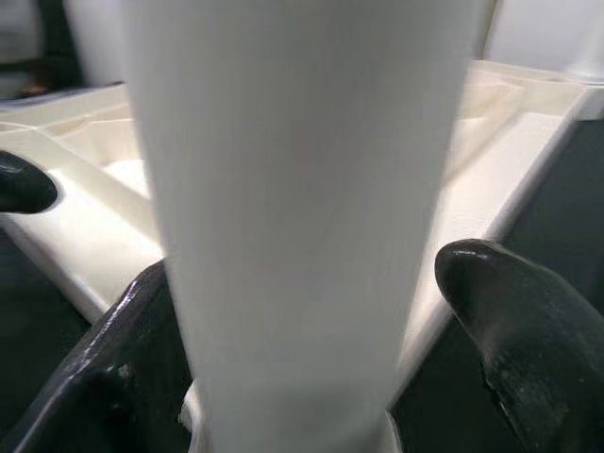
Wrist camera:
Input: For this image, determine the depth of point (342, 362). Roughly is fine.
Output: 6 cm, roughly.
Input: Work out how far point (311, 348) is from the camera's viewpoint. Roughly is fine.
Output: Maybe 6 cm.
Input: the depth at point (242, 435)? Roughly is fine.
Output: Depth: 7 cm.
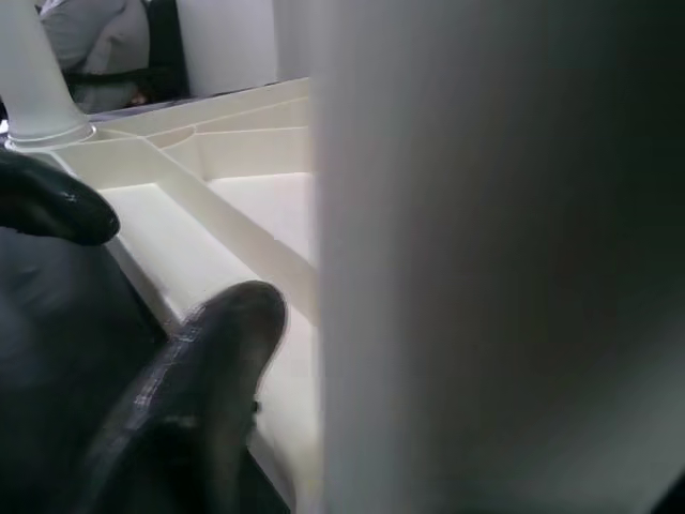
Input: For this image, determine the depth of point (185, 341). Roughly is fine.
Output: 7 cm, roughly.
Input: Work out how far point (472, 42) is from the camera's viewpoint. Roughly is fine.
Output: Maybe 10 cm.
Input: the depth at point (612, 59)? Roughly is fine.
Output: Depth: 11 cm.
